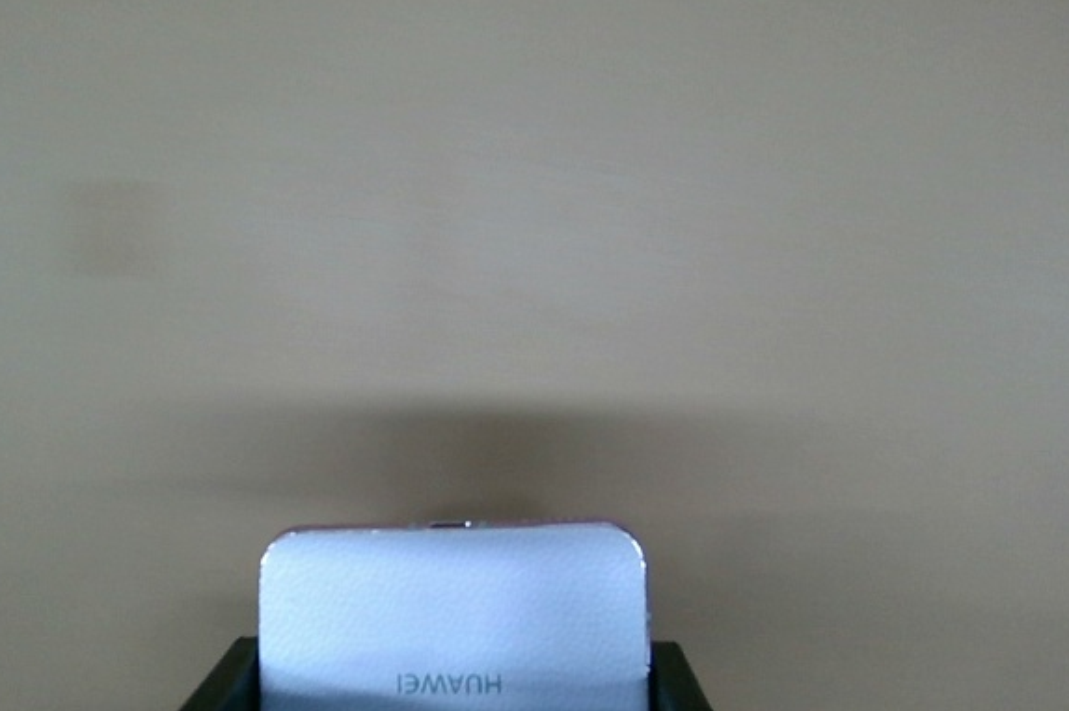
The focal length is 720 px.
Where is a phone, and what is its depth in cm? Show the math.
Location: (457, 667)
Opposite edges: (261, 675), (647, 675)
Span in pixels = 647 − 261 = 386 px
Physical span ≈ 7.1 cm
Depth = focal length × physical span / span in pixels = 720 × 7.1 / 386 = 13.2 cm
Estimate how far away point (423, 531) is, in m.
0.138
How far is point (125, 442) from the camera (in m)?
0.225
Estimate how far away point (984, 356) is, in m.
0.225
